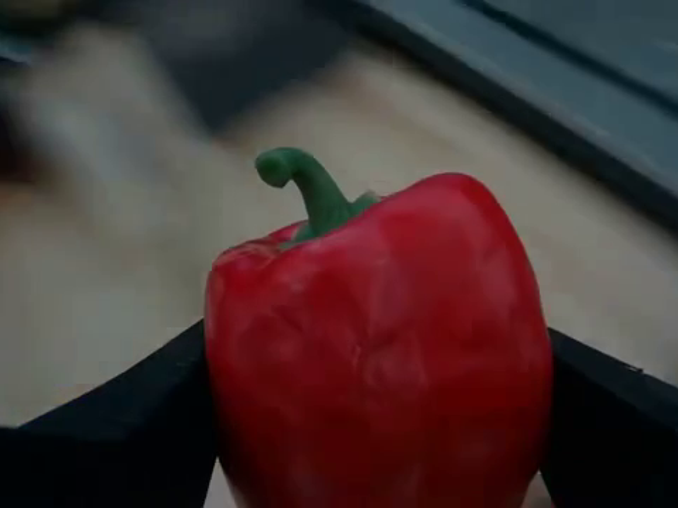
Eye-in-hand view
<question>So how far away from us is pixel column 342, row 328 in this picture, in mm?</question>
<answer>The depth is 69 millimeters.</answer>
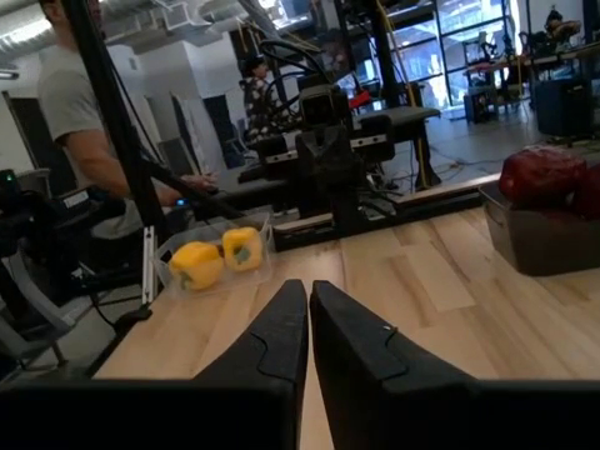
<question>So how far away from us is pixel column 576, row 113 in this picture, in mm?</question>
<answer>The depth is 3864 millimeters.</answer>
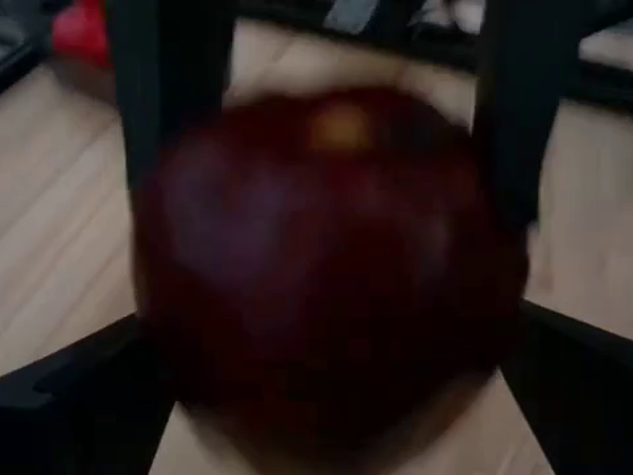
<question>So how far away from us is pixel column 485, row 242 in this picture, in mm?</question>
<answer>The depth is 64 millimeters.</answer>
